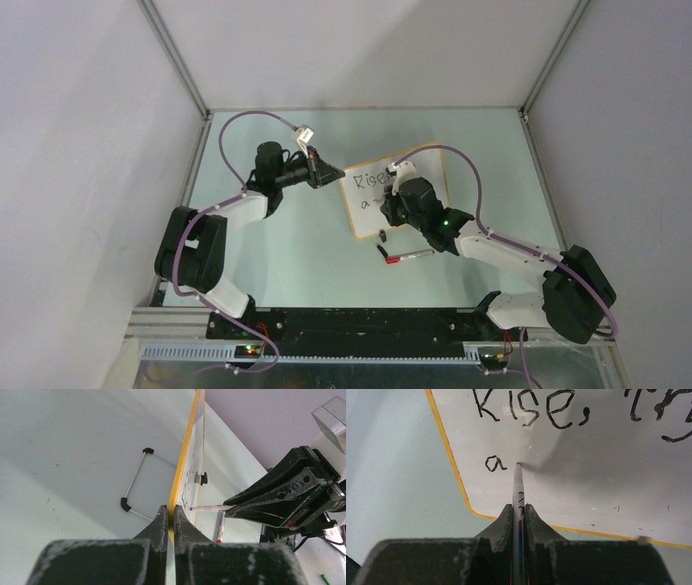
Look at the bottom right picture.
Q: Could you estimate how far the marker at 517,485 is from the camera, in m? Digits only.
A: 0.160
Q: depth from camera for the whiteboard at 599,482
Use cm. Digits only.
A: 17.3
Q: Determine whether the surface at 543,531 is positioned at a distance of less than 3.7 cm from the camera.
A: no
